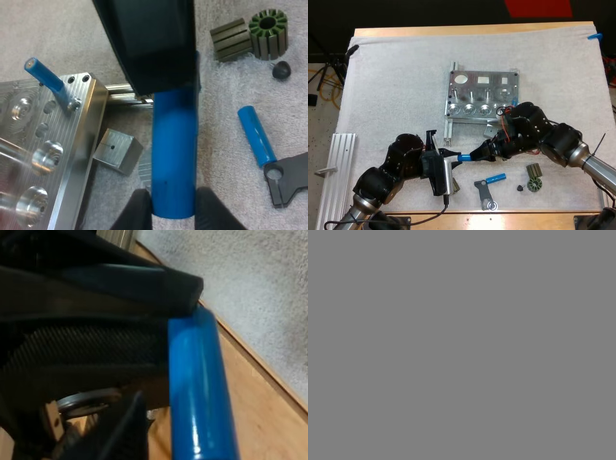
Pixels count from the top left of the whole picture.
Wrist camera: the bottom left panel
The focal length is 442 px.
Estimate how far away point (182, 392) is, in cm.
13.0
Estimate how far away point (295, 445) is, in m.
0.362
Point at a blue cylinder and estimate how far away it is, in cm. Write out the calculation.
Position in the image: (197, 393)
Edges: (169, 386), (226, 383)
Size in the image = √((226 - 169)² + (386 - 383)²) = 57 px
Actual size ≈ 1.8 cm
Depth = focal length × actual size / size in the image = 442 × 1.8 / 57 = 14.0 cm
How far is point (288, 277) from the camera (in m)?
0.367
